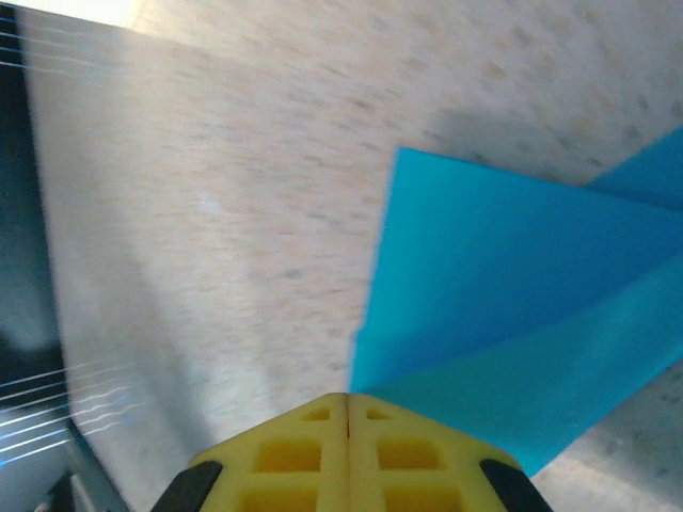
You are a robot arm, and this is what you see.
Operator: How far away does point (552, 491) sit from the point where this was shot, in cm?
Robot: About 9.7 cm.
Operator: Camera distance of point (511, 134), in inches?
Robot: Roughly 3.7 in.
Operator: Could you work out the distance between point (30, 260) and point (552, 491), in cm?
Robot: That's roughly 68.8 cm.
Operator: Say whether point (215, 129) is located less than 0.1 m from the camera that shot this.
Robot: nope
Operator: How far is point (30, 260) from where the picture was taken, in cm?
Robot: Point (30, 260) sits about 58.0 cm away.
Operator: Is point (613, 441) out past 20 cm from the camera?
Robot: nope
